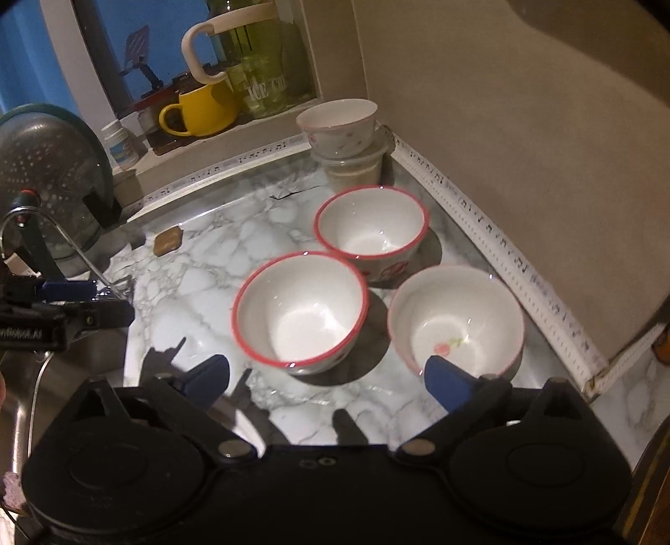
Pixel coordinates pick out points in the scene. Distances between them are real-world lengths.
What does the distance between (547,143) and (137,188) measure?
556mm

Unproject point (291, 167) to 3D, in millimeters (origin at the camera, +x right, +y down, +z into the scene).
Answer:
(-61, -196, 499)

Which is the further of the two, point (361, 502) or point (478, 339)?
point (478, 339)

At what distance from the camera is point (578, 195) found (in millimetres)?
152

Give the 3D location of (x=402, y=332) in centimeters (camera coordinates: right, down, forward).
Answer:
(6.4, 4.1, 26.2)

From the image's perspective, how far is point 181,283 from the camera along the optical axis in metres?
0.41

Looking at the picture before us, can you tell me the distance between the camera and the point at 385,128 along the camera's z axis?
44.3 cm

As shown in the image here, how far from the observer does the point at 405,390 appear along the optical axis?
262 millimetres

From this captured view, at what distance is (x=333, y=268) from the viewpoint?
293 millimetres

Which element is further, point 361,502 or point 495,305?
point 495,305

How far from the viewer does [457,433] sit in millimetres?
60

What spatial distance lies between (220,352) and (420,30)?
16.14 inches

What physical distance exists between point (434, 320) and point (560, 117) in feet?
0.72

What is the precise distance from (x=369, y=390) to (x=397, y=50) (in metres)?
0.38

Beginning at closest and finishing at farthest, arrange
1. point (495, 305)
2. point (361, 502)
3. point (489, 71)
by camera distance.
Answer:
point (361, 502), point (489, 71), point (495, 305)

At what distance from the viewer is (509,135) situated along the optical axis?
7.83 inches

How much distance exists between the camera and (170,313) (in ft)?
1.23
